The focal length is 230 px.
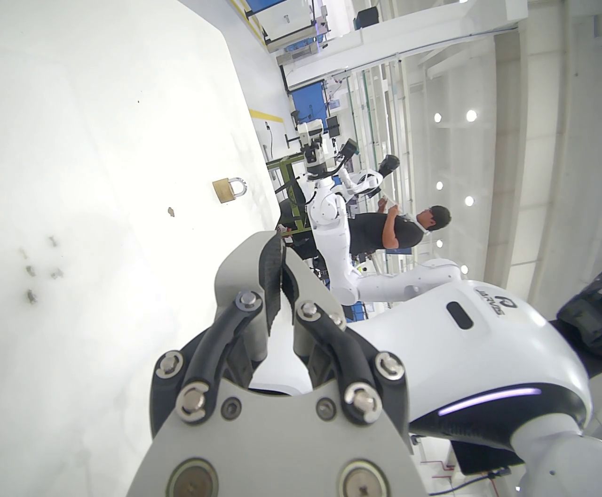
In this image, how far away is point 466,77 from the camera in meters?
3.585

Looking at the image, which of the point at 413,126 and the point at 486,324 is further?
the point at 413,126

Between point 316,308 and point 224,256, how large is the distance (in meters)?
0.369

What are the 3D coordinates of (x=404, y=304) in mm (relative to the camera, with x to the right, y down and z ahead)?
(268, 119, 497)

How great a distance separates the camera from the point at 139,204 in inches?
10.43

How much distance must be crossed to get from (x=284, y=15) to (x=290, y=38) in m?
0.561

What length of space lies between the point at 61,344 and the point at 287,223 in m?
2.059

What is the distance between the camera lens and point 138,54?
293 mm

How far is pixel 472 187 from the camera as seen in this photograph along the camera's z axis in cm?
412.4

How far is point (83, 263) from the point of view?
0.191m

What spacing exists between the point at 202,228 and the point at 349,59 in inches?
203.85

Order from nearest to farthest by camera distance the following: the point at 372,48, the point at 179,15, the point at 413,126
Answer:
the point at 179,15 < the point at 372,48 < the point at 413,126

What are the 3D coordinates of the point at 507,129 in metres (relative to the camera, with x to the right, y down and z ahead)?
(3.613, -1.968, 3.339)

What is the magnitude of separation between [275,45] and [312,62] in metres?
0.807

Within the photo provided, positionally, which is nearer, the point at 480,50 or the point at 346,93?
the point at 480,50

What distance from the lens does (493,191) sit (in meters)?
3.904

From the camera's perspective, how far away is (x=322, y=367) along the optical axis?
82mm

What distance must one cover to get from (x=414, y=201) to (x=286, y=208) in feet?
13.948

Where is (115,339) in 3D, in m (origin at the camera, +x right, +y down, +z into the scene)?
(-0.161, 0.084, 0.206)

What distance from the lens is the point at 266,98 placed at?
369.0cm

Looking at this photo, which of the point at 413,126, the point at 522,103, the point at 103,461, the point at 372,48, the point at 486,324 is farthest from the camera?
the point at 413,126

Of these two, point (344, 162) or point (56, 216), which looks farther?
point (344, 162)

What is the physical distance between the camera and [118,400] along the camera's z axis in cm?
19.5
